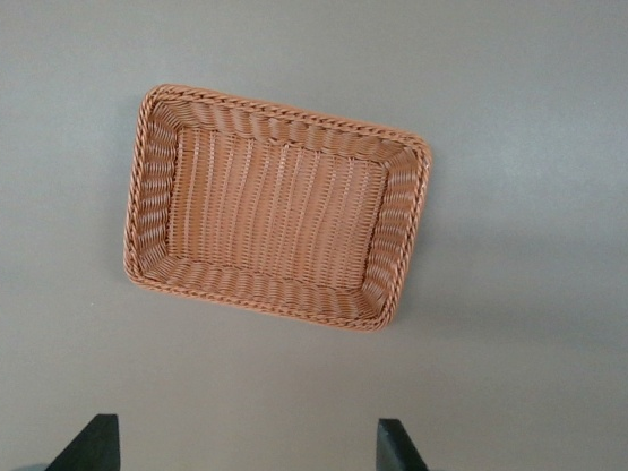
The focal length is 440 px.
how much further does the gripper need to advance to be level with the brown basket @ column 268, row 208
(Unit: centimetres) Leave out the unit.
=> 42.8
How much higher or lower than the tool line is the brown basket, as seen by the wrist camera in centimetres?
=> up by 11.5
